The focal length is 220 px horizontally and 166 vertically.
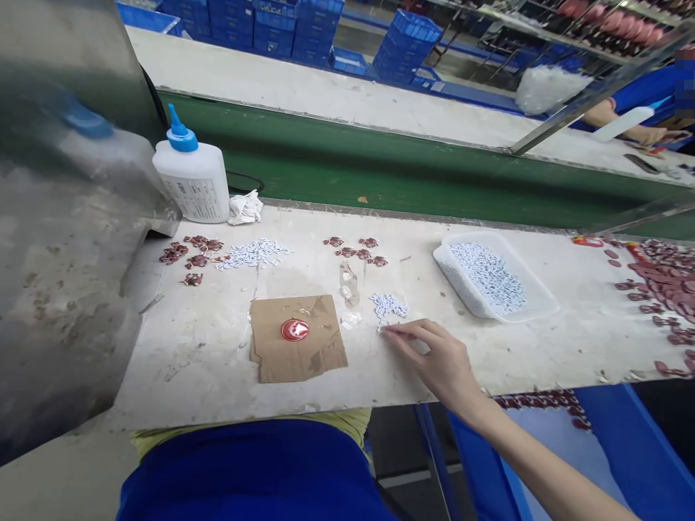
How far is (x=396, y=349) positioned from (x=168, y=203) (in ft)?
1.375

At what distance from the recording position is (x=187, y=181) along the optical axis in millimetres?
232

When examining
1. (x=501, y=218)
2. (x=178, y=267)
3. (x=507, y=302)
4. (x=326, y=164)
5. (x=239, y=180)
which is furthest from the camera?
(x=501, y=218)

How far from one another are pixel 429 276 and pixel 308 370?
1.015 feet

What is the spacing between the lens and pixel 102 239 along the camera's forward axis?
0.148 meters

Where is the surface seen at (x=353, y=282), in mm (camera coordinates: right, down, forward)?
(6, 48, 395)

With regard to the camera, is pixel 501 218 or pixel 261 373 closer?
pixel 261 373

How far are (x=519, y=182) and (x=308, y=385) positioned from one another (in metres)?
0.911

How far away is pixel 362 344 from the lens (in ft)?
1.141

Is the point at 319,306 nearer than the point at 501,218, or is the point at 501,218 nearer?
the point at 319,306

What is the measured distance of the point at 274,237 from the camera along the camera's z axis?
0.374 m

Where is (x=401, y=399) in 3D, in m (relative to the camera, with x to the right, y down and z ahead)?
(0.070, 0.252, 0.330)

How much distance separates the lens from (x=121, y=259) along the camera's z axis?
0.179 m

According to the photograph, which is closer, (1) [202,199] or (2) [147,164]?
(2) [147,164]

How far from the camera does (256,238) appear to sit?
35.8 centimetres

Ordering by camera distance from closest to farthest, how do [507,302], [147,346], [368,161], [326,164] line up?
[147,346], [507,302], [326,164], [368,161]

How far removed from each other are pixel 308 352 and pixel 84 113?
1.369 feet

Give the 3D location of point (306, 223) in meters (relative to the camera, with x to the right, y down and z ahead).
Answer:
(-0.078, -0.092, 0.413)

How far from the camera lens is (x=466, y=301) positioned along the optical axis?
455 mm

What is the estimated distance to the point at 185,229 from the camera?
1.039 feet

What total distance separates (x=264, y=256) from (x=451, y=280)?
1.141ft

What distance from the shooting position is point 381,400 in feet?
1.038

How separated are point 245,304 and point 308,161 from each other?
0.437 m
